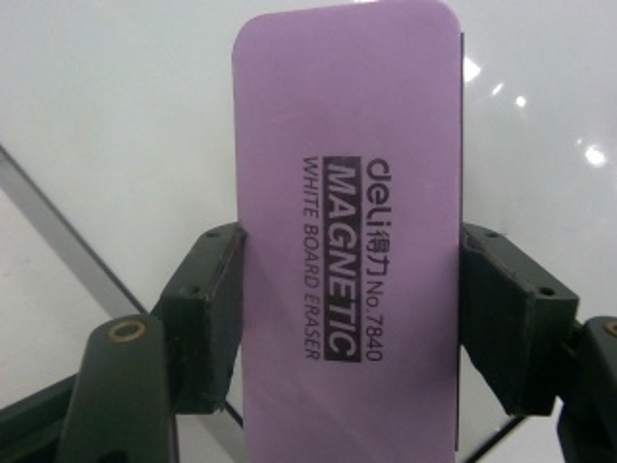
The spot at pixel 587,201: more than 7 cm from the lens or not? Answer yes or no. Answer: Yes
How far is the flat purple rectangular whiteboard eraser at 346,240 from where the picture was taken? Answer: 8.4 cm
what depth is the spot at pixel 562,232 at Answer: 14.1 cm
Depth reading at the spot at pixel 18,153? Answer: 21.8 cm
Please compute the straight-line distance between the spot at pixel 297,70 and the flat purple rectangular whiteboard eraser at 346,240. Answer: 3.5 cm
